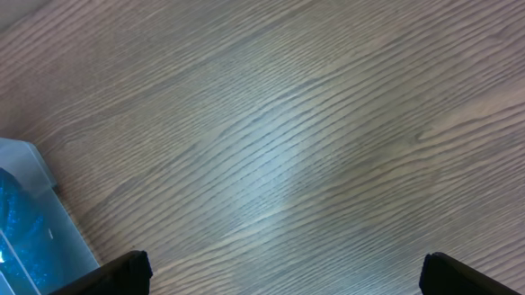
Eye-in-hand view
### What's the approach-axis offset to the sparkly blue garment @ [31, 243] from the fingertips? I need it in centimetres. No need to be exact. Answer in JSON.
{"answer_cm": 18}

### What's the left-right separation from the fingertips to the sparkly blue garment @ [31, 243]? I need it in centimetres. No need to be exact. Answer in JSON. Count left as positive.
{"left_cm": 28}

